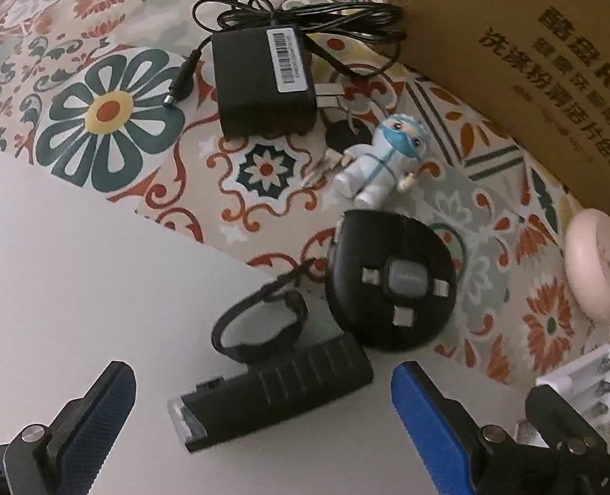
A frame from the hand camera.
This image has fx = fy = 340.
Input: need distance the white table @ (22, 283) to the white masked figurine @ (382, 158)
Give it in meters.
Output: about 0.179 metres
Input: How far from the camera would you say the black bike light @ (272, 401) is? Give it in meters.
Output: about 0.102 metres
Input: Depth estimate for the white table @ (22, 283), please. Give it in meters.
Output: about 0.119 metres
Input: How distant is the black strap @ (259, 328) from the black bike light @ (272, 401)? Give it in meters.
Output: about 0.037 metres
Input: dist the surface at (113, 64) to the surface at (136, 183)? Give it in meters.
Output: about 0.088 metres
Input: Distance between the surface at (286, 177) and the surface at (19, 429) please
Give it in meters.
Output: about 0.185 metres
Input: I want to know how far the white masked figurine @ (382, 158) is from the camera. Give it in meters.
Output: about 0.138 metres
